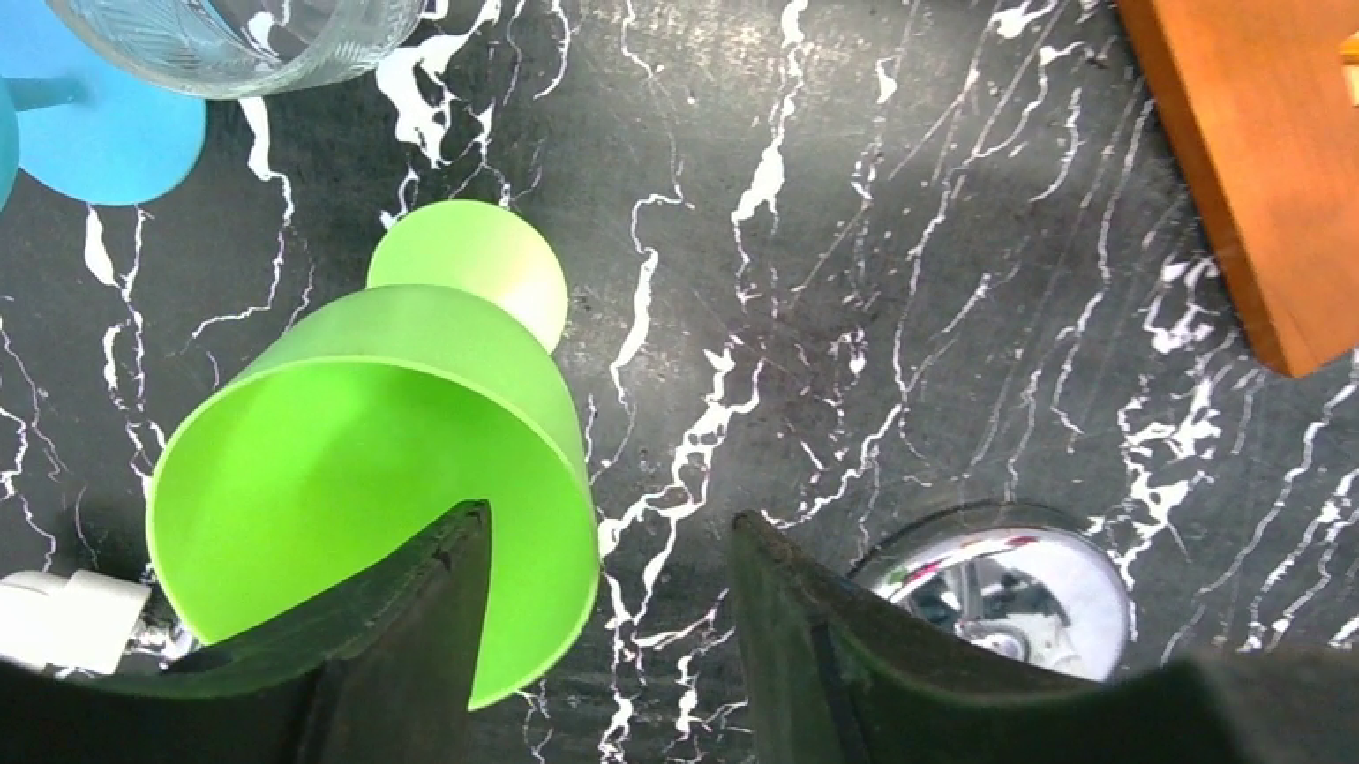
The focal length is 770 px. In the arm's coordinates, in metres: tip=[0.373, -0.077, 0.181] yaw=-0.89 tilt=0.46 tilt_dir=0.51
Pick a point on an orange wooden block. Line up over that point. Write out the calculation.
Orange wooden block: at (1273, 136)
Going straight down, the gripper lands at: (605, 521)
Gap right in the picture ≈ 0.244 m
Gap up in the picture ≈ 0.063 m
Picture right, in the arm's axes = (cos(yaw), sin(yaw)) = (cos(-0.89), sin(-0.89)) = (0.629, -0.777)
Picture up, in the arm's axes = (-sin(yaw), cos(yaw)) = (0.777, 0.629)
Move = gap right * picture right + gap up * picture up = 0.244 * (0.629, -0.777) + 0.063 * (0.777, 0.629) = (0.202, -0.150) m
New position = tip + move = (0.373, -0.077) + (0.202, -0.150) = (0.575, -0.227) m
Length of the move = sqrt(0.202^2 + (-0.150)^2) = 0.252 m
Lined up to begin with (within 0.02 m)? 0.252 >= 0.02, so no
